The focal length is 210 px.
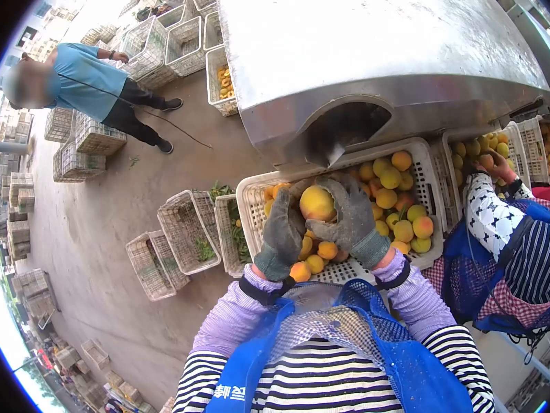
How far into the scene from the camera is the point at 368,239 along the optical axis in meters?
0.287

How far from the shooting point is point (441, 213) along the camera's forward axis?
444 millimetres

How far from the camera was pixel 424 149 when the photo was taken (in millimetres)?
446

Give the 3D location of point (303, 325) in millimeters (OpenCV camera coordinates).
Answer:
(34, 149, 232)

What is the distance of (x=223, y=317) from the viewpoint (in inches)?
12.46

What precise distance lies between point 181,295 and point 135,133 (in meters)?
1.453

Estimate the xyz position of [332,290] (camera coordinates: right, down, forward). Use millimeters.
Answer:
(119, 178, 406)

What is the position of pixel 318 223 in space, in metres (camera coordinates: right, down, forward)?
(0.067, 0.027, 0.320)

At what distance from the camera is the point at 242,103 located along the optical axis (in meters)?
0.206

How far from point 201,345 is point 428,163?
670 millimetres

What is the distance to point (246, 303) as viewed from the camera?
1.051 ft

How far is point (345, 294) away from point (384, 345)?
7.08 inches

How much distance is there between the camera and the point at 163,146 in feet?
5.181

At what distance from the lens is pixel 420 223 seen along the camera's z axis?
18.89 inches

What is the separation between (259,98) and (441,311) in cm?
43.0

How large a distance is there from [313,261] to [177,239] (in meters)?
1.217

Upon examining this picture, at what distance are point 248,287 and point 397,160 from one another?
1.776ft

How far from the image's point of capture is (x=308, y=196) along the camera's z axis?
34.0 centimetres
